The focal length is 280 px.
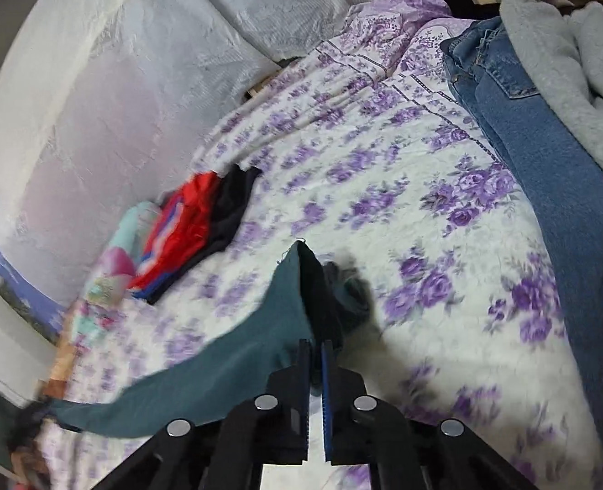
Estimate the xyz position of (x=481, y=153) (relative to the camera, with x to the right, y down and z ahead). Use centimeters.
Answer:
(14.4, -7.9, 18.5)

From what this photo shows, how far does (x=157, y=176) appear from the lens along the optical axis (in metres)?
0.81

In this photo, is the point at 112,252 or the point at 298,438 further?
the point at 112,252

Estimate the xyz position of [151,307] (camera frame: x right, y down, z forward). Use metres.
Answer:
(-0.281, 0.108, 0.460)

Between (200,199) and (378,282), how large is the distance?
316 millimetres

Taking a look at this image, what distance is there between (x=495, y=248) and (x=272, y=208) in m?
0.27

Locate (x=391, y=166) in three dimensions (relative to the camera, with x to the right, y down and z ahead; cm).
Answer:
(8.4, -7.7, 25.2)

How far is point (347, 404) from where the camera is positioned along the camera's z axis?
0.07m

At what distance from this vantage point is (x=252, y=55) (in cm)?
56.6

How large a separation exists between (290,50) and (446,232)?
63.6 cm

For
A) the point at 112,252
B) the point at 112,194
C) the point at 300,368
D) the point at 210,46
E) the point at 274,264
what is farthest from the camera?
the point at 112,194

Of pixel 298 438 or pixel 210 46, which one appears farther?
pixel 210 46

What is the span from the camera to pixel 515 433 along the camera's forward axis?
6.8 cm

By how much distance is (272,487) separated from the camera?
0.12 m

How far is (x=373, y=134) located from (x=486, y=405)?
1.031 feet

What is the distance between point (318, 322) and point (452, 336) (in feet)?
0.24

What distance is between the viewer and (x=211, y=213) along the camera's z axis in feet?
1.32

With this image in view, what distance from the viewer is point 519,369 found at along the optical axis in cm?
8.5

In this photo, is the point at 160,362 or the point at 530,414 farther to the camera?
the point at 160,362

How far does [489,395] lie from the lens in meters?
0.09

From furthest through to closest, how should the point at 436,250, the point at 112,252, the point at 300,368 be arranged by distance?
the point at 112,252 → the point at 436,250 → the point at 300,368

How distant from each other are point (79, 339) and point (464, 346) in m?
1.00

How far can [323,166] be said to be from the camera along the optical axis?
1.140ft
